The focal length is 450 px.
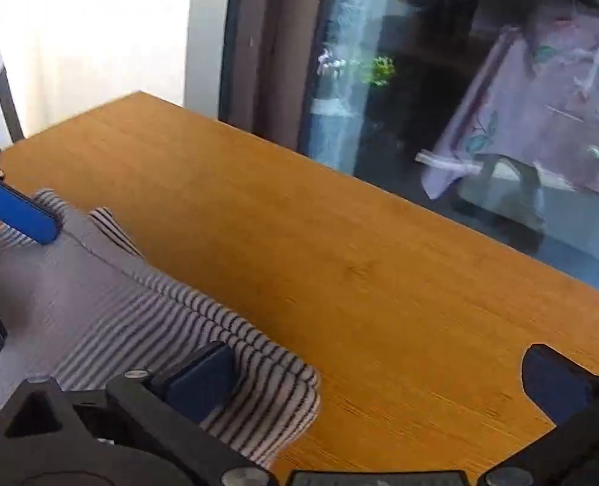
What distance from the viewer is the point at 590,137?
1.644 feet

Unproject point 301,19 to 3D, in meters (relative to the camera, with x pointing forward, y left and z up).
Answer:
(0.582, 0.007, 0.316)

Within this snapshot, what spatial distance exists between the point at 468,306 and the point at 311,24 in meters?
0.476

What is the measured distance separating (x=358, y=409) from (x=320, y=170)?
0.218 m

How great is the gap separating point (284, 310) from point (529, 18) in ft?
1.610

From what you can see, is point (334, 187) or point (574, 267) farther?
point (574, 267)

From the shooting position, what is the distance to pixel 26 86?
818 mm

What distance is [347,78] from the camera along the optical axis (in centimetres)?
64.8

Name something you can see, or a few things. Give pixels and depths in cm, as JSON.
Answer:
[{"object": "desk", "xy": [371, 255], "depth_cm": 30.0}]

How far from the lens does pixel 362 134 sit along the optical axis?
0.692 metres

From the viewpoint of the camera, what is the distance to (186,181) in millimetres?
343

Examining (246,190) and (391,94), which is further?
(391,94)

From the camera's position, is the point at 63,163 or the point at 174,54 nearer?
the point at 63,163

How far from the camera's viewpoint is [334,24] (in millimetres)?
604

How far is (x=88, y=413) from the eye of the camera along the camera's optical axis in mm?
78

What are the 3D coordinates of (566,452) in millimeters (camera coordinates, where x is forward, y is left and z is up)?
(55, -40, -34)

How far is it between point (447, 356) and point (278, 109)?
0.530 m

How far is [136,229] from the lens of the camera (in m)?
0.293
